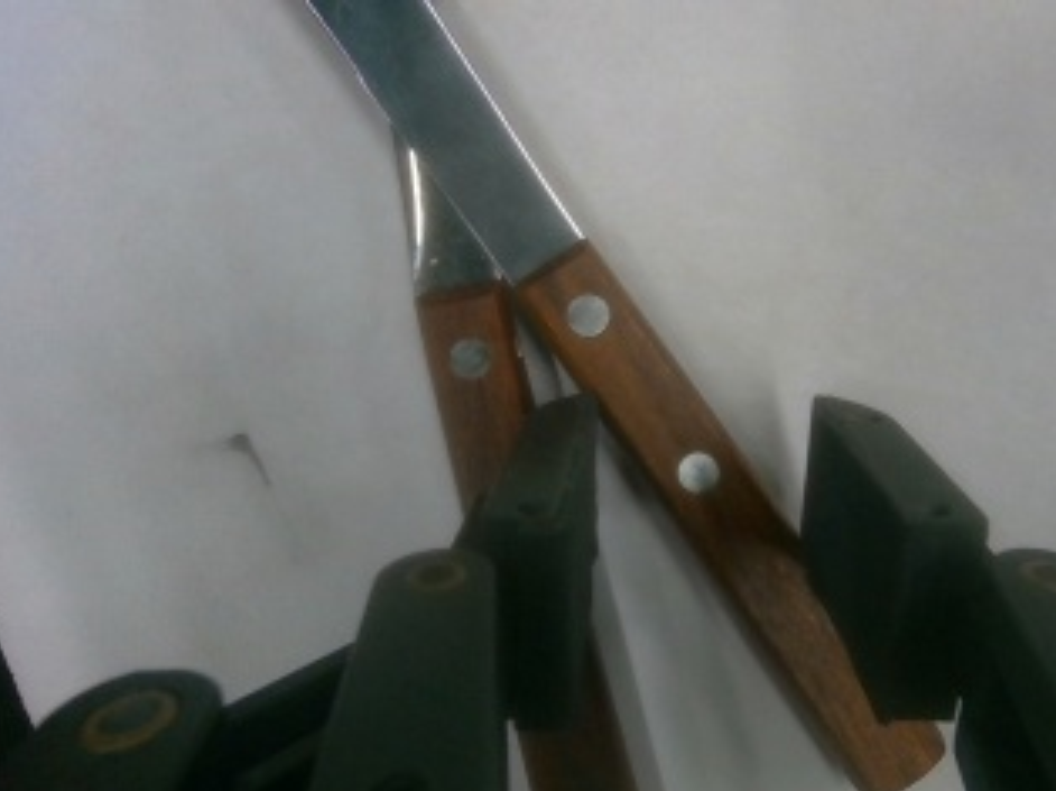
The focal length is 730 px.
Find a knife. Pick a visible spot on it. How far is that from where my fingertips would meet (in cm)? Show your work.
Where the fingertips would meet: pixel (695, 446), depth ≈ 11.2 cm
Knife: pixel (795, 637), depth ≈ 9.5 cm
Forward = object depth - fingertip depth = 9.5 - 11.2 = -1.7 cm
Right of the fingertips ≈ 1.2 cm
Down from the fingertips ≈ 2.4 cm
Straight-line distance = √(forward² + right² + down²) = √((-1.7)² + 1.2² + 2.4²) = 3.2 cm
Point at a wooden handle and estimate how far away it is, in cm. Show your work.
Location: (600, 338)
Edges: (695, 548), (767, 498)
Size in pixels = √((767 - 695)² + (548 - 498)²) = 88 px
Actual size ≈ 1.1 cm
Distance from the camera = focal length · actual size / size in pixels = 730 · 1.1 / 88 = 9.1 cm
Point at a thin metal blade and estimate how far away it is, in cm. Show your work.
Location: (422, 48)
Edges: (410, 144), (485, 93)
Size in pixels = √((485 - 410)² + (144 - 93)²) = 91 px
Actual size ≈ 1.2 cm
Distance from the camera = focal length · actual size / size in pixels = 730 · 1.2 / 91 = 9.6 cm
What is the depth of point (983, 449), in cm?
12.3
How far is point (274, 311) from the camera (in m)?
0.11
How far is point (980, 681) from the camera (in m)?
0.07
